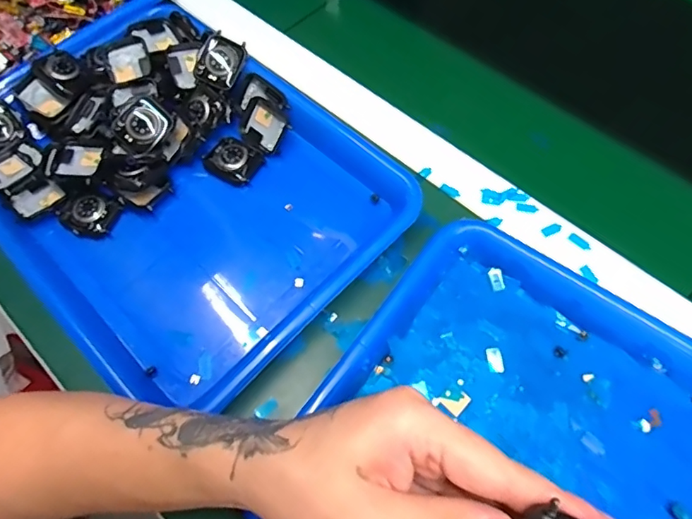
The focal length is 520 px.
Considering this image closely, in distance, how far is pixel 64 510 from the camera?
0.929 ft

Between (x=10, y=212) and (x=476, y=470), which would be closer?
(x=476, y=470)

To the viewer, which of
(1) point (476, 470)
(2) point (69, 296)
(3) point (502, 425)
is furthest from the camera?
(2) point (69, 296)

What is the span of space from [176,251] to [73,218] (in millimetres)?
85

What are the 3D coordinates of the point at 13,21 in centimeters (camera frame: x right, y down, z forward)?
(-29.4, -21.1, 43.4)

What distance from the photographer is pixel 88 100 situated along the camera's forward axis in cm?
40.6

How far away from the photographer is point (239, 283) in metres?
0.378

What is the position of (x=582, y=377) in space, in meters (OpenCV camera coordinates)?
(0.152, 0.076, 0.345)

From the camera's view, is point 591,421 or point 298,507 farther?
point 591,421

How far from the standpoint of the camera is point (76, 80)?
41.0cm

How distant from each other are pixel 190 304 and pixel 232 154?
126mm

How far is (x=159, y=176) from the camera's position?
0.394 meters

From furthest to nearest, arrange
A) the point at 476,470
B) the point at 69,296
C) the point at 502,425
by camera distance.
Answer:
the point at 69,296, the point at 502,425, the point at 476,470

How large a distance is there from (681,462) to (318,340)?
232 mm

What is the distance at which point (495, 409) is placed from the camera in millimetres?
333

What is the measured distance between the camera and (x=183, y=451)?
0.783ft

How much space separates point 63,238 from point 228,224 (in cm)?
13.0

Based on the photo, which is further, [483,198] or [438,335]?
[483,198]

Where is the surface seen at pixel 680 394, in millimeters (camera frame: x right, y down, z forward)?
(210, 85, 341)

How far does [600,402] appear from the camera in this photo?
33.8 centimetres

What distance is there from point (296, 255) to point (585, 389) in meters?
0.213

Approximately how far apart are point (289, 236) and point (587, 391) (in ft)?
0.753

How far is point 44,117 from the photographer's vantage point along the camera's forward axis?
40.8 cm
